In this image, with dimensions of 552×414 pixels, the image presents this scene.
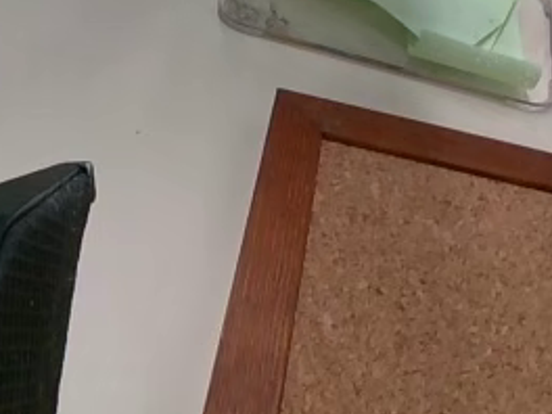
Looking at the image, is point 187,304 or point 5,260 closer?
point 5,260

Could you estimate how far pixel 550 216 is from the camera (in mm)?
266

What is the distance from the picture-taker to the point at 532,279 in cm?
24.7

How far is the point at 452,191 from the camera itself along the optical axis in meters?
0.266

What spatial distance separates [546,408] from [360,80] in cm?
14.0

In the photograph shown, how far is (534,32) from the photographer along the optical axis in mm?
308

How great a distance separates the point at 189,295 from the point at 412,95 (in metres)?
0.126

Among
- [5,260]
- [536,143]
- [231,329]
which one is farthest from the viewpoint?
[536,143]

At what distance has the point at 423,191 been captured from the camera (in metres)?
0.264

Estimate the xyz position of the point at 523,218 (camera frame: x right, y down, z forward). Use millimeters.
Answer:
(78, 3, 263)

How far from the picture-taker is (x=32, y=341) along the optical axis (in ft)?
0.261

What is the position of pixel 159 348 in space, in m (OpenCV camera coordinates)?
(-0.030, 0.036, 0.220)

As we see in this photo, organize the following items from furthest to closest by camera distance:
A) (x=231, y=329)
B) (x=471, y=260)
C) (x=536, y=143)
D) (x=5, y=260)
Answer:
(x=536, y=143), (x=471, y=260), (x=231, y=329), (x=5, y=260)

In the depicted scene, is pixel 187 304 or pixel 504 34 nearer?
pixel 187 304

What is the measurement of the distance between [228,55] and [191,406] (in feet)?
0.475

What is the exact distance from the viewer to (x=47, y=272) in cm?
8.3

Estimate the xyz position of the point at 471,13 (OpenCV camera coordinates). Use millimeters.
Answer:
(74, -73, 305)

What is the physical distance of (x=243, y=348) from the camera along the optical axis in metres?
0.215

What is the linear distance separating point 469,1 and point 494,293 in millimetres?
119

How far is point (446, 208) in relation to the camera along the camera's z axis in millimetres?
261

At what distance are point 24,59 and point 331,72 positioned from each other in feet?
0.372

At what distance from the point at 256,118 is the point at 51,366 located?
0.680 ft

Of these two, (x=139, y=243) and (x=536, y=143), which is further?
(x=536, y=143)
